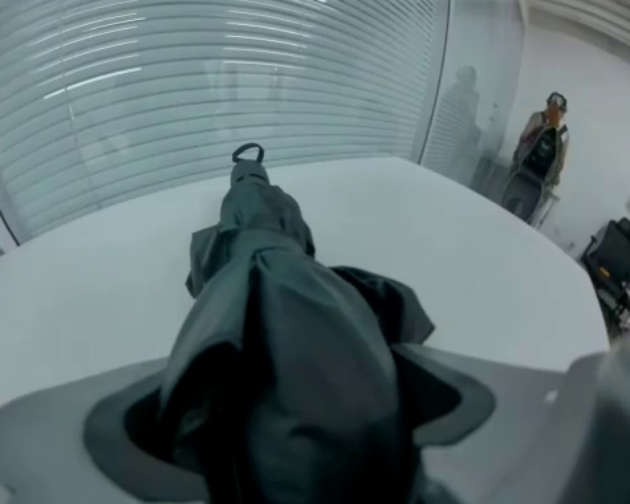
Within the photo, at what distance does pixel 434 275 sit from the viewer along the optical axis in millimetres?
256

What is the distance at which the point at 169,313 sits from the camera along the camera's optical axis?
169 mm

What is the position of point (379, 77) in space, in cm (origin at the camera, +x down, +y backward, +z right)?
(-51.5, -48.2, 20.8)

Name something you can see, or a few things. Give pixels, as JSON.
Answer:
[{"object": "person", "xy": [553, 114]}, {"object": "dark fabric", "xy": [285, 353]}]

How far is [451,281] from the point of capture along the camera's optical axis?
0.828 ft

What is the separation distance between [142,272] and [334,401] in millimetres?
260

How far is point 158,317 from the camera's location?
16.3 cm

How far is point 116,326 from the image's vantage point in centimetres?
14.1

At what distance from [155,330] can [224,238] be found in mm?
131

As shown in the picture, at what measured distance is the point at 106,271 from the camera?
0.182 m

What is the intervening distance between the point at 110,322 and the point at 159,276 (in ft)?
0.258

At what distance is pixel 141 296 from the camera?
17.4 centimetres

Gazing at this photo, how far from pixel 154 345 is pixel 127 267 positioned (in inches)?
5.03

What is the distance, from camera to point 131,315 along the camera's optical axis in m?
0.156

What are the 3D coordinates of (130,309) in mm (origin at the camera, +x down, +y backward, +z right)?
(64, -159, -198)
